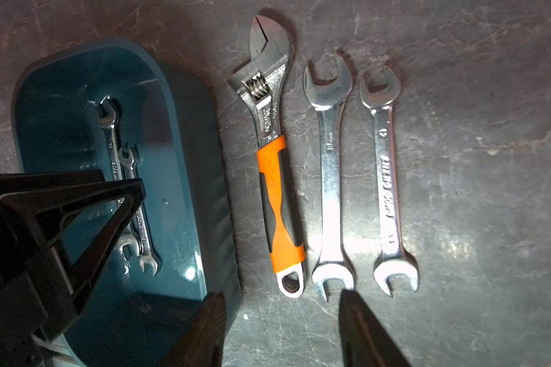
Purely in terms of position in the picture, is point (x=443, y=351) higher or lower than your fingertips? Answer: Lower
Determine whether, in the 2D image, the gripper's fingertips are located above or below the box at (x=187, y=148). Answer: Below
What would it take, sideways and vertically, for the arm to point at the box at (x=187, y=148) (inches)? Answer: Left: 2.4 inches and up: 0.4 inches
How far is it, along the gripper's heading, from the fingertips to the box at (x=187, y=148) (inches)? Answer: 3.8 inches
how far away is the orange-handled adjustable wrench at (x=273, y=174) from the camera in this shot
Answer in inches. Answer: 8.3 inches
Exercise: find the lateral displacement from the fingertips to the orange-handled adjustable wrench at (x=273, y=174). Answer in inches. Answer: Left: 0.2 inches
